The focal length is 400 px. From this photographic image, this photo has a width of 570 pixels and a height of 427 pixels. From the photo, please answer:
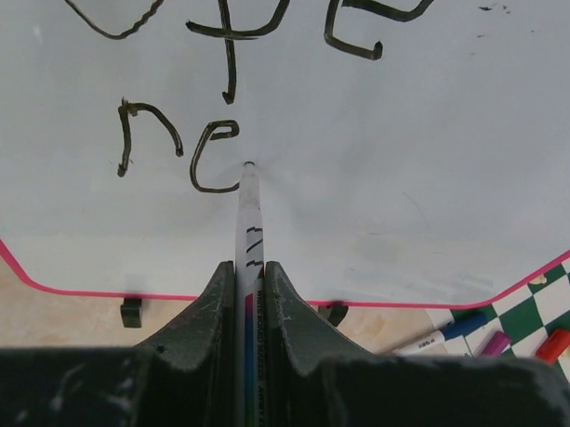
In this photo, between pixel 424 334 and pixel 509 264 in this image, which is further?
pixel 424 334

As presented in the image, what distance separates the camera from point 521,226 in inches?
9.09

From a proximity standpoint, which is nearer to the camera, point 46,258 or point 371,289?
point 46,258

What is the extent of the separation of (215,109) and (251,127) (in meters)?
0.016

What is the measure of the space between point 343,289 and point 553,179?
147 millimetres

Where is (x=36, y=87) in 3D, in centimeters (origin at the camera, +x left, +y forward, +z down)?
(8.7, 13.6, -4.4)

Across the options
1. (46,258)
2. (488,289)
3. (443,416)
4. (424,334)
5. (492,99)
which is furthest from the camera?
(424,334)

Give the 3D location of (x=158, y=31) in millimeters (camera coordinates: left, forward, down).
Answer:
(39, 123, -57)

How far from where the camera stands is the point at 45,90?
0.137m

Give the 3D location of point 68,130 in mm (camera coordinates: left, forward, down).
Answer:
(85, 153, -33)

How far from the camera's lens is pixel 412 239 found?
237 mm

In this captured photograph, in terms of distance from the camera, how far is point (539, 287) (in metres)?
0.373

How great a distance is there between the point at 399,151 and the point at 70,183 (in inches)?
5.83

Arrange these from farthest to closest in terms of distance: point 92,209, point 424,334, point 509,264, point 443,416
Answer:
point 424,334 → point 509,264 → point 92,209 → point 443,416

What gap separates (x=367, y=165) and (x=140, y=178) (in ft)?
0.336

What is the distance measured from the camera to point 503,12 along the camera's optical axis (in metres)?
0.126

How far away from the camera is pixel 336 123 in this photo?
0.523ft

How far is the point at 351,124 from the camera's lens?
6.32 inches

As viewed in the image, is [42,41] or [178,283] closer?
[42,41]

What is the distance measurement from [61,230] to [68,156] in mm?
64

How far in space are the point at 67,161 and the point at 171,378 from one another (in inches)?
6.28

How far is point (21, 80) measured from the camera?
0.133m

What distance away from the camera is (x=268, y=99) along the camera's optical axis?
5.81 inches
